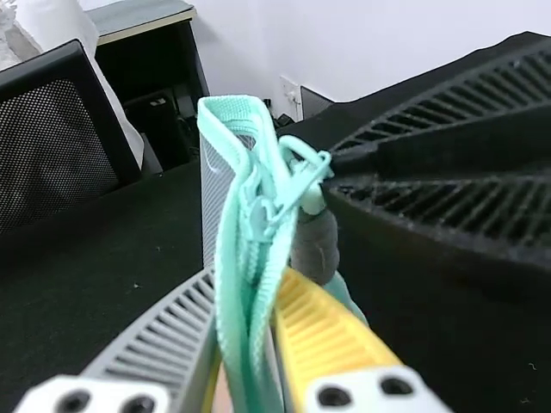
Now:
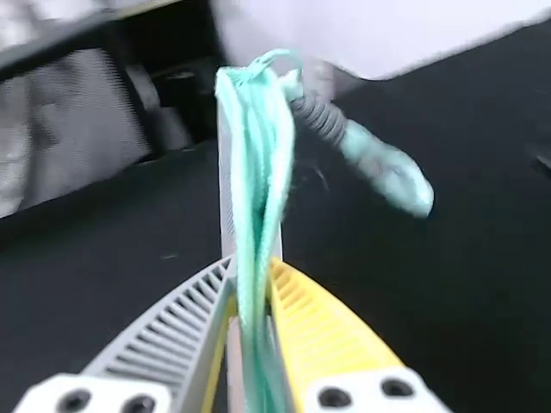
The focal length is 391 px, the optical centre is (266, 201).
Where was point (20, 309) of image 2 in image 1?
out of view
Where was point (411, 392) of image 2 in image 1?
on the gripper
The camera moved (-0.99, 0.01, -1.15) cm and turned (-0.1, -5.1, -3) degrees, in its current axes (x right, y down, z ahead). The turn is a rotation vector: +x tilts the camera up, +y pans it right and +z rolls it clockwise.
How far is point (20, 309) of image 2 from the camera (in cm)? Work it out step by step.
Same point in image 1: out of view, so can't triangulate
Depth ≈ 40.0 cm
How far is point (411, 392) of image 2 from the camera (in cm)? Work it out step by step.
Same point in image 1: it moves with the camera, so can't triangulate
Depth ≈ 7.4 cm
